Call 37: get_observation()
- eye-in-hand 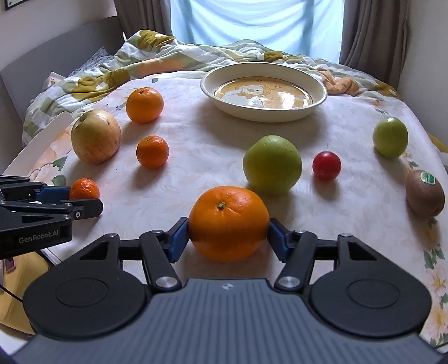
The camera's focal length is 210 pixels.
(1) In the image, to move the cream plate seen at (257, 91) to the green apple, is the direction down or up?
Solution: down
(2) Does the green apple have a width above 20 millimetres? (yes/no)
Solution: yes
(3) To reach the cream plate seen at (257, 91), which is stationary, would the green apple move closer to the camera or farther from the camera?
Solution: farther
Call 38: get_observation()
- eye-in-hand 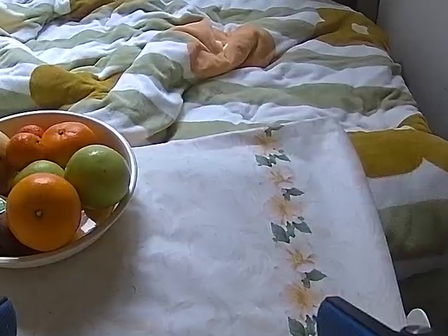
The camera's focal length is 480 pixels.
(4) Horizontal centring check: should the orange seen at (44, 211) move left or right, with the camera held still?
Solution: right
